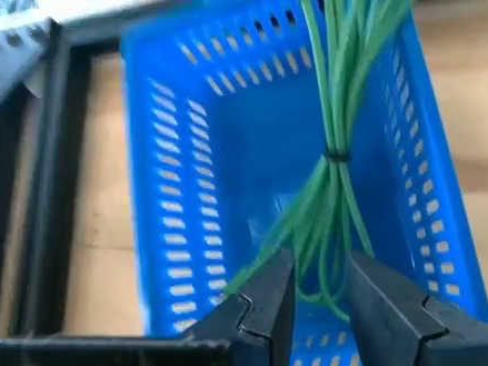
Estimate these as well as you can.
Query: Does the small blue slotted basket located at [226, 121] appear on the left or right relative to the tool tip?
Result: left
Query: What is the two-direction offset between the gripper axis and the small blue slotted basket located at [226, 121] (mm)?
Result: left by 42 and up by 30
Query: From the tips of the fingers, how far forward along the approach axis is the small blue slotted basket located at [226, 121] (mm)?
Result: 105
